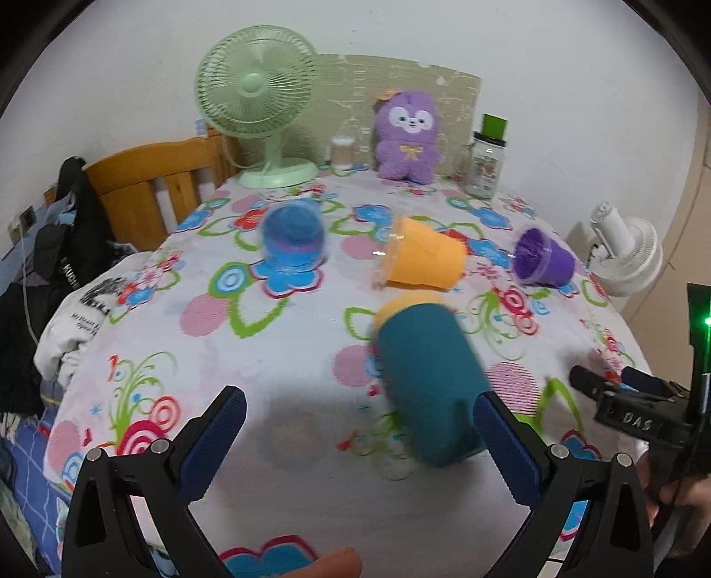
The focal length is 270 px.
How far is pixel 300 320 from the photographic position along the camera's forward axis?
241 millimetres

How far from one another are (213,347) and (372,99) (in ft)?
1.960

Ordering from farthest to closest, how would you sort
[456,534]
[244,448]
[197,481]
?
[244,448]
[456,534]
[197,481]

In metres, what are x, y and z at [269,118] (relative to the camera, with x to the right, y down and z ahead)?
(-0.147, -0.320, 0.357)

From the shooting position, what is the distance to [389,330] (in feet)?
0.579

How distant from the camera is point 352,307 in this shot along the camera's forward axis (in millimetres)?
257

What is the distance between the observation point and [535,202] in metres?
0.630

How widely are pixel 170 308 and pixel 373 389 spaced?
222 mm

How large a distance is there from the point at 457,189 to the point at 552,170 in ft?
1.155

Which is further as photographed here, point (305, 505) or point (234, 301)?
point (234, 301)

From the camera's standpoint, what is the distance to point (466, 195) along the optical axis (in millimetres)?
512

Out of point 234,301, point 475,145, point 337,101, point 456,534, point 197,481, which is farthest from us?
point 337,101

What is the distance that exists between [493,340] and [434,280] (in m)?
0.082

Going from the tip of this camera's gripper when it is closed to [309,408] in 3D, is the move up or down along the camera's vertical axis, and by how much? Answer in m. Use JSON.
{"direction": "down", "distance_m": 0.035}

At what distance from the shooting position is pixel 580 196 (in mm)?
589

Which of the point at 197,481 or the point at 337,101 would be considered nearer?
the point at 197,481

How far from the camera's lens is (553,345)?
0.766 ft

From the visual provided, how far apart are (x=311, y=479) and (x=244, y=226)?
1.113ft

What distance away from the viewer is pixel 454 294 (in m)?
0.279

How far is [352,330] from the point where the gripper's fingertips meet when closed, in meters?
0.108

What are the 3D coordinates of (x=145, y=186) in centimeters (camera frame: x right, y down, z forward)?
(-61.9, -35.7, 55.3)

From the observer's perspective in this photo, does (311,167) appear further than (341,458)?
Yes

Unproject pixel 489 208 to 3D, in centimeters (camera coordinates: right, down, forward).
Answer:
(26.4, -20.3, 47.5)

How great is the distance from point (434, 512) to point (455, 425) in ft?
0.218

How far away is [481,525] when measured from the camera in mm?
123

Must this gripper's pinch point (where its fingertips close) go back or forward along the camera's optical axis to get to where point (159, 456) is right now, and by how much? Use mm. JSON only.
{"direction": "back", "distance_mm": 74}

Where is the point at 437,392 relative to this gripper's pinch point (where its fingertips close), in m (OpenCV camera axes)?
(0.044, 0.011, 0.011)
